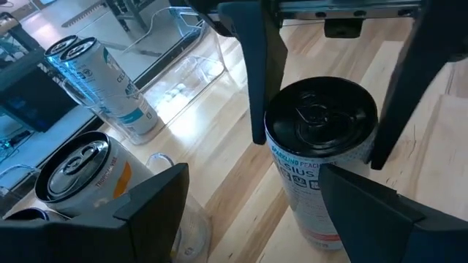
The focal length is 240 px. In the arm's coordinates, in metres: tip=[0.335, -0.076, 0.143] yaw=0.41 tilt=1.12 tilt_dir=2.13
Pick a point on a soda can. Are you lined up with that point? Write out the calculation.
Soda can: pixel (93, 170)
Going straight down, the gripper lands: below the image
Error right in the image ≈ -0.100 m
Error up in the image ≈ 0.021 m
Image right, in the arm's axes = (cos(yaw), sin(yaw)) = (cos(0.41), sin(0.41)) = (0.917, 0.399)
Image up, in the arm's axes = (-sin(yaw), cos(yaw)) = (-0.399, 0.917)
Move = error right * image right + error up * image up = -0.100 * (0.917, 0.399) + 0.021 * (-0.399, 0.917) = (-0.100, -0.021) m
New position = tip + move = (0.335, -0.076) + (-0.100, -0.021) = (0.235, -0.097) m
Distance to move = sqrt((-0.100)^2 + (-0.021)^2) = 0.102 m
Lined up (within 0.02 m)? 0.102 >= 0.02, so no
